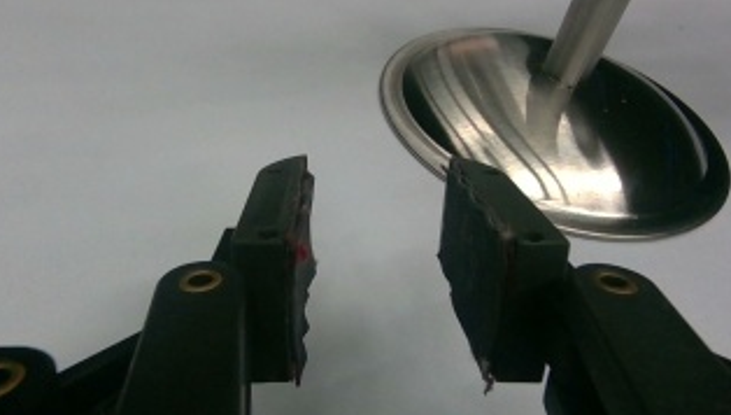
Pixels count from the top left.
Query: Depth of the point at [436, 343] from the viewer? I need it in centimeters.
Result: 14.1
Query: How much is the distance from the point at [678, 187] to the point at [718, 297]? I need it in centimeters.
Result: 4.7
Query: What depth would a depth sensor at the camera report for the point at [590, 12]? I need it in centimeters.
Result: 19.1
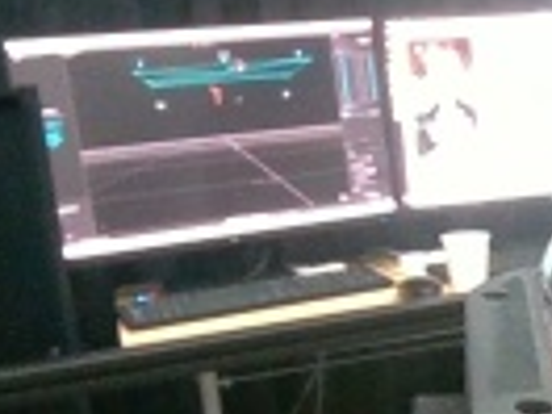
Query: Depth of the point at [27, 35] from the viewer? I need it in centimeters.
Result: 153.4
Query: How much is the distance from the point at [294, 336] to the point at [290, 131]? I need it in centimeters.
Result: 59.0
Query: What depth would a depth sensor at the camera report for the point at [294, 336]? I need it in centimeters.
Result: 110.3
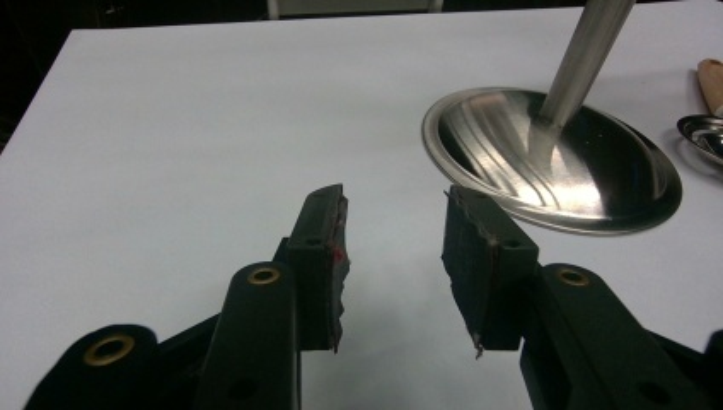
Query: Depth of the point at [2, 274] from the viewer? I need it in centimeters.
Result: 14.2
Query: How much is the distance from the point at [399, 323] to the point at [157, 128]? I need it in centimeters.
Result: 18.3
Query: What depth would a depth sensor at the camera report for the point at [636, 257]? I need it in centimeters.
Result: 16.6
